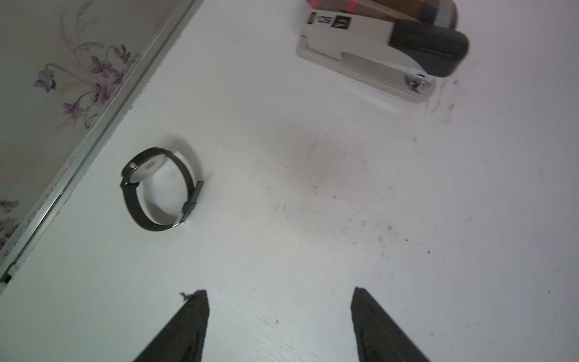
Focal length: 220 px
### If I'm looking through this camera, how far away is the brown-topped stapler seen at (379, 42)? Give it in cm. Return JSON.
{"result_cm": 19.9}

### What is the depth value of pixel (502, 158)? Give it in cm. Return JSON.
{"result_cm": 24.1}

### Compute the depth of the slim black watch seen at (160, 189) in camera coordinates. Give it in cm. Return JSON.
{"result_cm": 22.0}

### Camera distance of pixel (129, 315)? Give it in cm. Return JSON.
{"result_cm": 20.7}

### Please compute the straight-line distance between the slim black watch seen at (160, 189) and the brown-topped stapler seen at (379, 42). Give it in cm. Return JSON.
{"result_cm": 24.6}

### In this picture, how far from the camera is pixel (253, 159)? Give it in cm. Return JSON.
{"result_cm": 22.8}

### distance from camera to pixel (167, 187)? Give it in cm. Return JSON.
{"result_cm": 22.0}

### Work out how far pixel (253, 159) is from pixel (502, 158). Give it in cm. Return JSON.
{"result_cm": 26.2}

